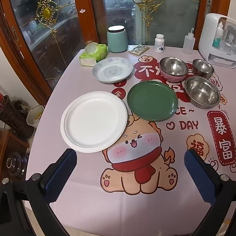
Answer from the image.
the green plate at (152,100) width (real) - 177 mm.
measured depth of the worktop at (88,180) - 309 mm.
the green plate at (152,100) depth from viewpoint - 442 mm.
